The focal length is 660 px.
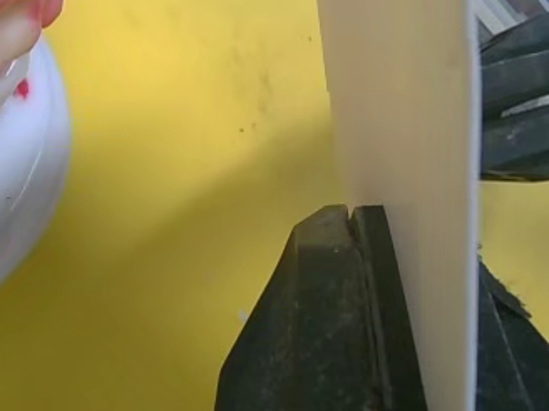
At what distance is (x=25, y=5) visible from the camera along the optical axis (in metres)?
0.103

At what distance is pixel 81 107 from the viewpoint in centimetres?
16.8

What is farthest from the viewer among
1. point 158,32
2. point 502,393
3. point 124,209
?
point 158,32

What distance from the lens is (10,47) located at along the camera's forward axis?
104 mm

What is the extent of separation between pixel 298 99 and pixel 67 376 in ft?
0.442

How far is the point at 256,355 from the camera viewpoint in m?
0.065

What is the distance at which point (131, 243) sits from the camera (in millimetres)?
156

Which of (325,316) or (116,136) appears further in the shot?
(116,136)

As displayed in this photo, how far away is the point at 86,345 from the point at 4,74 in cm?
5.6

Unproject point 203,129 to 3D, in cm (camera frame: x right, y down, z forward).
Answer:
(-2.1, -2.2, 19.5)

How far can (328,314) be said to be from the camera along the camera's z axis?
2.60 inches

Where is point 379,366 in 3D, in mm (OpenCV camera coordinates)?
(10, 15, 62)

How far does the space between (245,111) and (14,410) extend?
11.9 centimetres

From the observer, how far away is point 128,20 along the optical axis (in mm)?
200

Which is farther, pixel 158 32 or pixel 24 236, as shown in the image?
pixel 158 32

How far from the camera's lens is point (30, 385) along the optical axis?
12.5 cm

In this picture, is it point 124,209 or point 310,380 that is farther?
point 124,209

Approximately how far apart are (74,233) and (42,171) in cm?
1.8

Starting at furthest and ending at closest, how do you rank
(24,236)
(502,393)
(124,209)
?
(124,209)
(24,236)
(502,393)

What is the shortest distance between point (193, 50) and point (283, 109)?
0.036 meters

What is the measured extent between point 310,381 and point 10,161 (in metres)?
0.095

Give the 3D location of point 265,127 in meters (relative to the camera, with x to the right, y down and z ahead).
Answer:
(-0.003, -0.025, 0.214)

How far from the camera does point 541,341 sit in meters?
0.068
